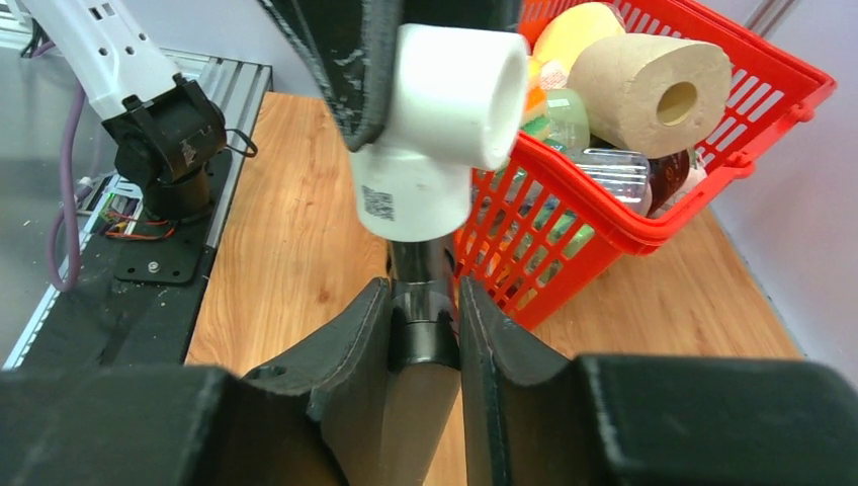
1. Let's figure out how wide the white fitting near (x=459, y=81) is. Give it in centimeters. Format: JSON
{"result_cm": 3.3}
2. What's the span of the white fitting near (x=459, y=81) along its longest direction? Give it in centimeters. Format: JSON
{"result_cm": 6.1}
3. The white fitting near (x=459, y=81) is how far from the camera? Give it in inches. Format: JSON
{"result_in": 3.8}
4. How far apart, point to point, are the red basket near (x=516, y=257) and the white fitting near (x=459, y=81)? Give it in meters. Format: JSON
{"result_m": 0.295}
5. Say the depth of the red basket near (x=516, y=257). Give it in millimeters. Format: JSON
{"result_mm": 379}
